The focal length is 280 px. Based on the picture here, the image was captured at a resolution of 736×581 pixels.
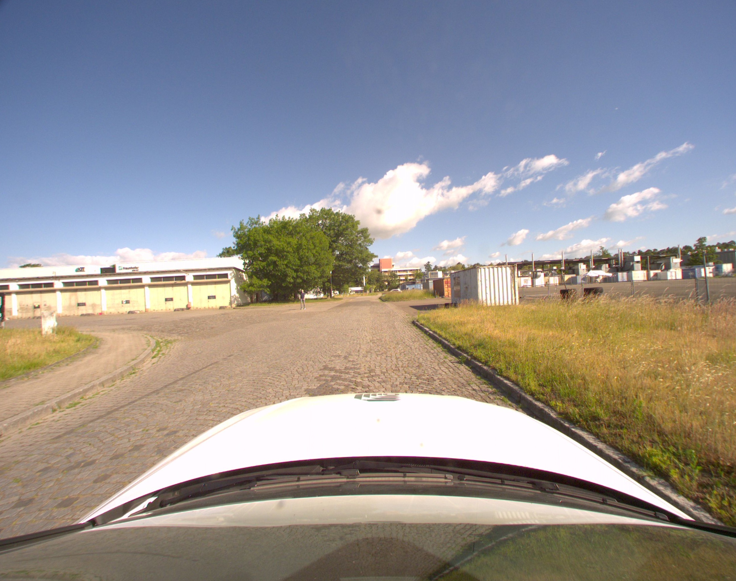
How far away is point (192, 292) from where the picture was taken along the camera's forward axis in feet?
126

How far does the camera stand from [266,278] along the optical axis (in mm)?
38751

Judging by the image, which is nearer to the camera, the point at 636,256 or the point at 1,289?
the point at 1,289

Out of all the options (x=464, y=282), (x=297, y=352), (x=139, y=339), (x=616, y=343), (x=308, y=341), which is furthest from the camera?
(x=464, y=282)

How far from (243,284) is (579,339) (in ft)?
127

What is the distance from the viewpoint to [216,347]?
28.7 ft

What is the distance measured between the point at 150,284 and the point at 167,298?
2.78m

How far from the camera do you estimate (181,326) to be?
16.1 m

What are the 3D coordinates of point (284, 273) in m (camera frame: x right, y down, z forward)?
(-13.69, -2.39, 42.57)

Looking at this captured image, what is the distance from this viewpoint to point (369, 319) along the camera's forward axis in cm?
1478

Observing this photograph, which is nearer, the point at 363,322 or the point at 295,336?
the point at 295,336

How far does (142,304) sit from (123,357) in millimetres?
39920

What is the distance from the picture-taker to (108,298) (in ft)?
126

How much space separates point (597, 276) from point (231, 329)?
90625 mm

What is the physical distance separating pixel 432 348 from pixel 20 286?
59635 millimetres

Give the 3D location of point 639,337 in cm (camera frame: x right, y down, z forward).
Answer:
(504, 90, 520)

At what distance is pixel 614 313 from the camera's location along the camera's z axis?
7007 millimetres

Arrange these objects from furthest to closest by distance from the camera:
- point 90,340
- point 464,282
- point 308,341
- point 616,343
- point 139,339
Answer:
point 464,282, point 139,339, point 90,340, point 308,341, point 616,343

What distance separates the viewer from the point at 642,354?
13.3 ft

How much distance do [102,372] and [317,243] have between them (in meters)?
34.1

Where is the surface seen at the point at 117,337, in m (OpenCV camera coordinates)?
(-10.96, 2.06, 11.80)

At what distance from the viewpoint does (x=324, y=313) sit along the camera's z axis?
66.9 ft

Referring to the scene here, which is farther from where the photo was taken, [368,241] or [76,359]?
[368,241]
